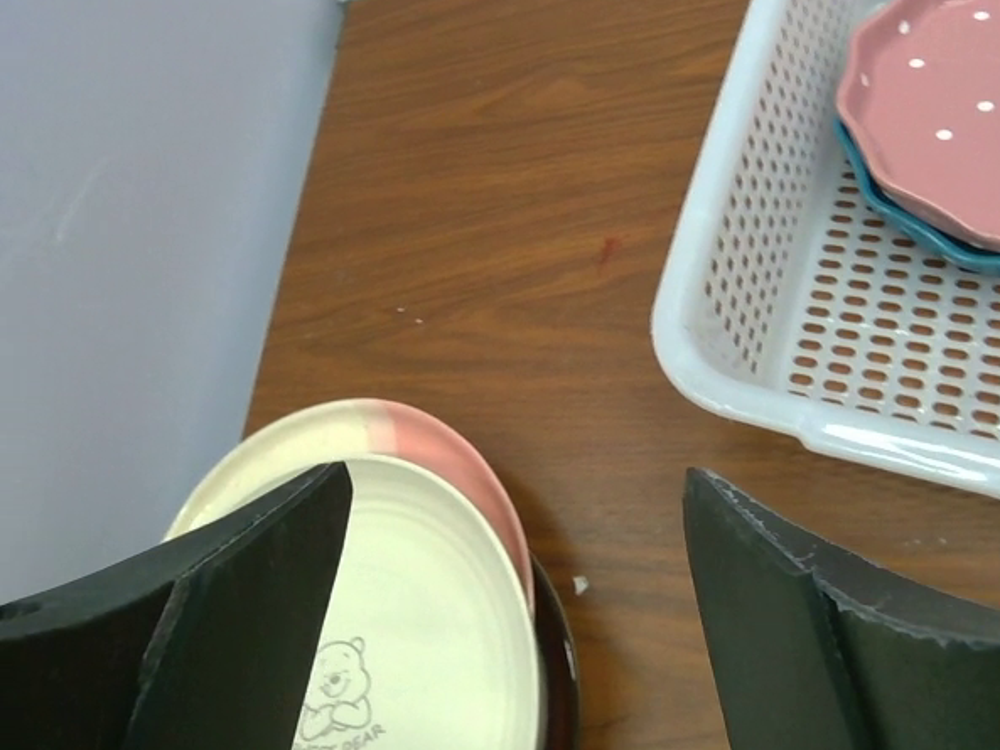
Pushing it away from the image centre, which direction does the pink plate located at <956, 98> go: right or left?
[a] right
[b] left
[a] right
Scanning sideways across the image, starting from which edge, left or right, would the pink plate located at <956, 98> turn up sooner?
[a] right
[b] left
[a] right
